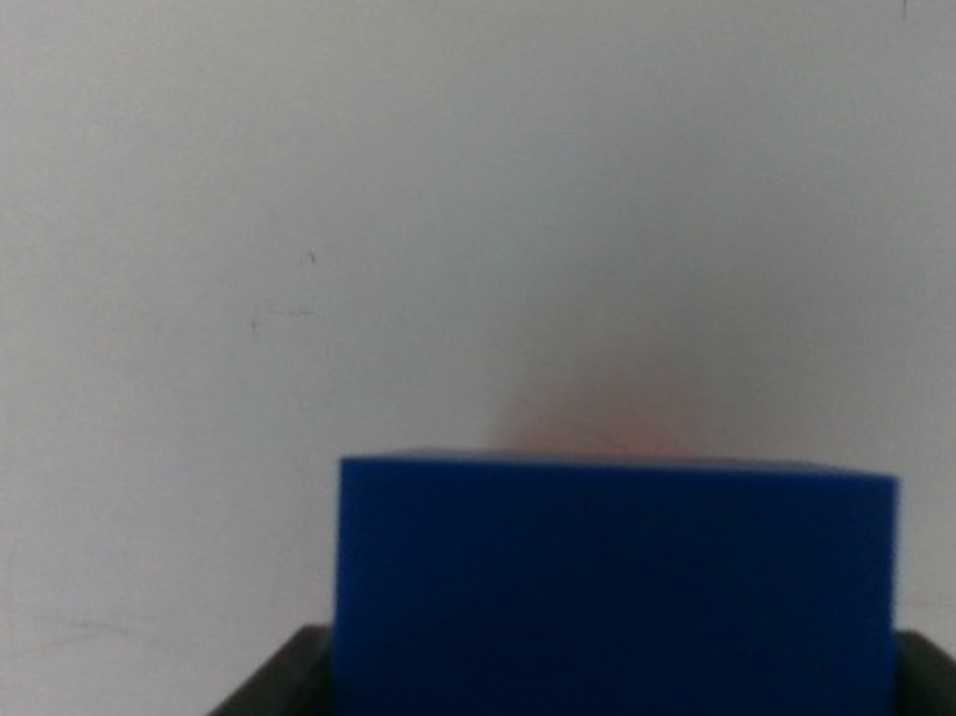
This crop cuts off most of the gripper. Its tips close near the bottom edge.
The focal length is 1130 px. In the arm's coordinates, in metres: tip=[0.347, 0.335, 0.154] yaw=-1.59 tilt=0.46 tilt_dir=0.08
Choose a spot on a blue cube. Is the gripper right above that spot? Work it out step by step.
Blue cube: at (615, 619)
Where the gripper would land: (602, 709)
Gap right in the picture ≈ 0.002 m
Gap up in the picture ≈ 0.010 m
Picture right, in the arm's axes = (cos(yaw), sin(yaw)) = (cos(-1.59), sin(-1.59)) = (-0.019, -1.000)
Picture up, in the arm's axes = (-sin(yaw), cos(yaw)) = (1.000, -0.019)
Move = gap right × picture right + gap up × picture up = 0.002 × (-0.019, -1.000) + 0.010 × (1.000, -0.019) = (0.010, -0.002) m
New position = tip + move = (0.347, 0.335) + (0.010, -0.002) = (0.357, 0.333) m
Distance to move = √(0.010² + (-0.002)²) = 0.010 m
Lined up (within 0.02 m)? 0.010 < 0.02, so yes
